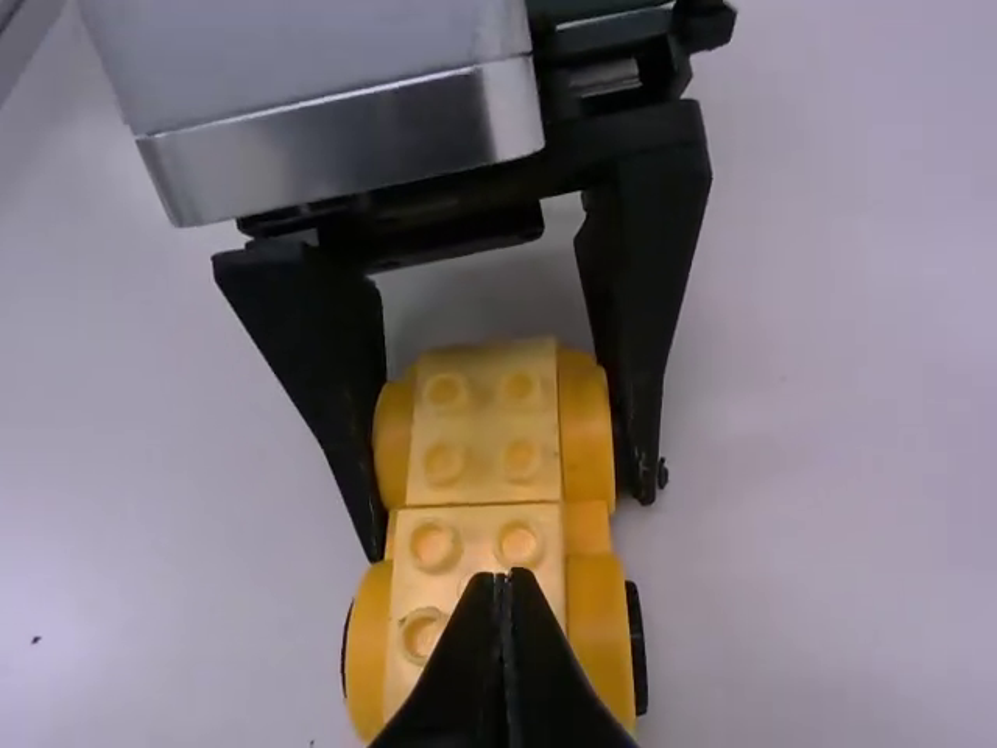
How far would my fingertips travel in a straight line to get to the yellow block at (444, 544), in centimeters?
2.5
